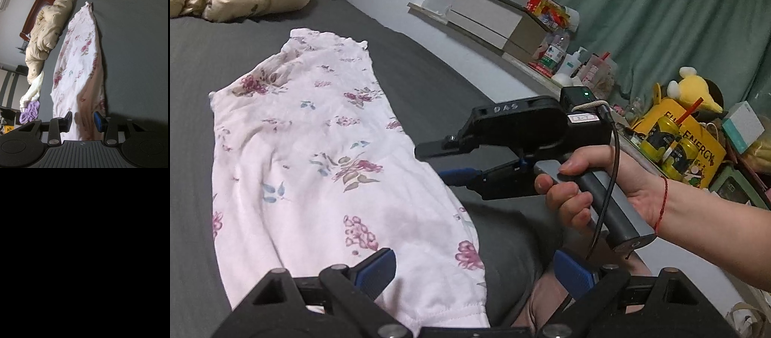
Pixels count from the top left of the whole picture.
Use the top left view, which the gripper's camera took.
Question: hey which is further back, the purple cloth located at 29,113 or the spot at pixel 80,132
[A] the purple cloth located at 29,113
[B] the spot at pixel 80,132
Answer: A

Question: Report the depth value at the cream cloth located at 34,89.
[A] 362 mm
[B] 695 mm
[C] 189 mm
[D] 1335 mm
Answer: B

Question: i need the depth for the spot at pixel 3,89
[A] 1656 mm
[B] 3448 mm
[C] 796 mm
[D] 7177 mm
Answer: A

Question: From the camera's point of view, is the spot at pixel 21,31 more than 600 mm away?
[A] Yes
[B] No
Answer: A

